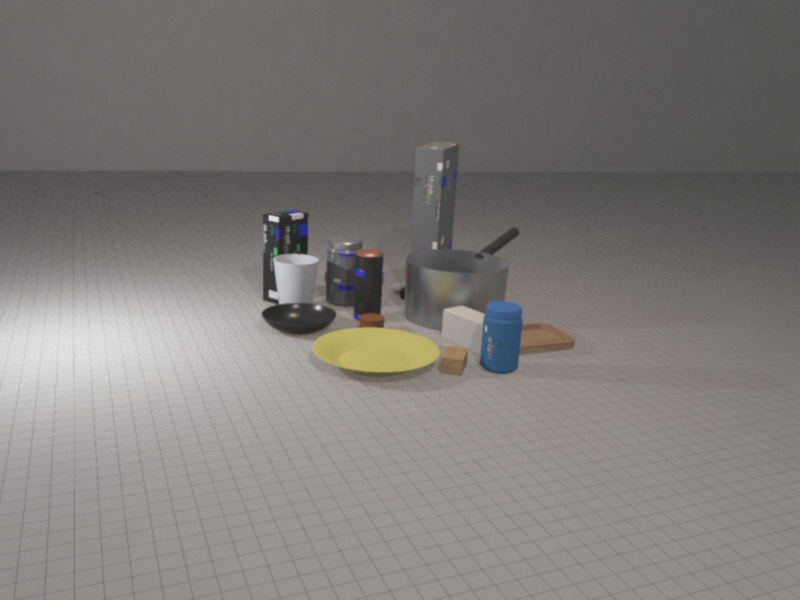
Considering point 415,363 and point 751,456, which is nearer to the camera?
point 751,456

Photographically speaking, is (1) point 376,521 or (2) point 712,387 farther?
(2) point 712,387

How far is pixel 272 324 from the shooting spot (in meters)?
1.292

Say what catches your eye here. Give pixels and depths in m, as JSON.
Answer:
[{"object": "bowl", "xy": [298, 317], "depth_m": 1.388}, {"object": "box", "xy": [434, 196], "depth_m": 1.507}]

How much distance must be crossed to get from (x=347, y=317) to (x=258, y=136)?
89.85 inches

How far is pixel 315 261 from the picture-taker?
1.445m

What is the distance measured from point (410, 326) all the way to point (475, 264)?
0.735 ft

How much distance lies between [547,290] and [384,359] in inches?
24.38

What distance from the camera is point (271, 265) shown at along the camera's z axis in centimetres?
147.3

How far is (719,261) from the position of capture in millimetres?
2099

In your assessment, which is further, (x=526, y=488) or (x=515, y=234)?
(x=515, y=234)

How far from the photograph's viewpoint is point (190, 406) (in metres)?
1.014

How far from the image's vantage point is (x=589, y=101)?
414.5 cm

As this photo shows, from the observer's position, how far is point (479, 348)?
4.153 ft

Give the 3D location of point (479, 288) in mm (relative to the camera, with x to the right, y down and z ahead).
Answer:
(146, -21, 1356)

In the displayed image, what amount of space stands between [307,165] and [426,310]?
2391mm

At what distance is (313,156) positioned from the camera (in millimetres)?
3619

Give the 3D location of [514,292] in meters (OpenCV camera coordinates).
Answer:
(0.258, -0.017, 1.667)
